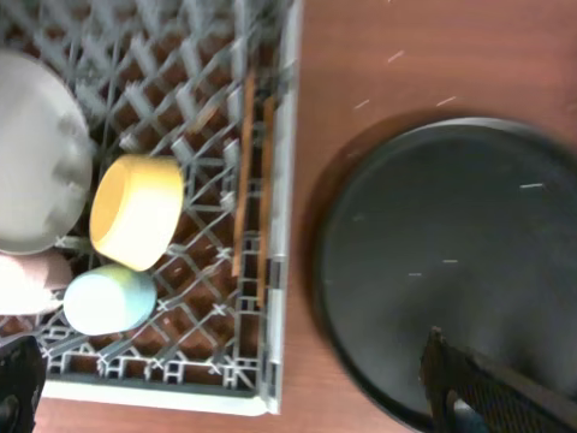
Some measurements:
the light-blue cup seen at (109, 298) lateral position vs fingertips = 11.4 cm left
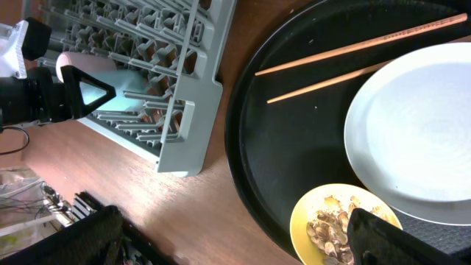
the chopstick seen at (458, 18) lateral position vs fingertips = 23.9 cm right
